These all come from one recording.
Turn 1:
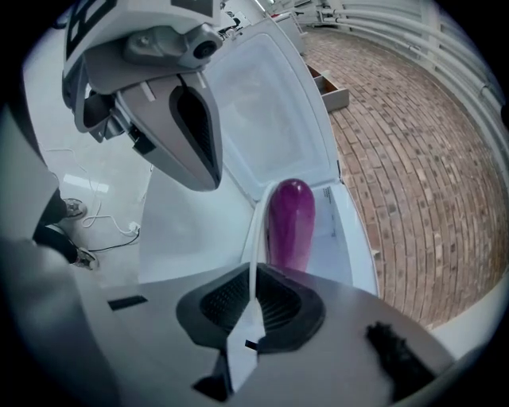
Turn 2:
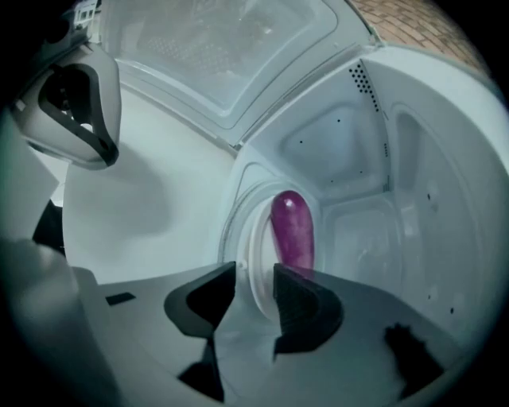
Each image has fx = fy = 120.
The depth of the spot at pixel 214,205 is 17.0cm.
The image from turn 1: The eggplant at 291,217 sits 11.1cm from the camera.
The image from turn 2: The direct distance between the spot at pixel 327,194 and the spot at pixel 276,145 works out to 18.1cm.
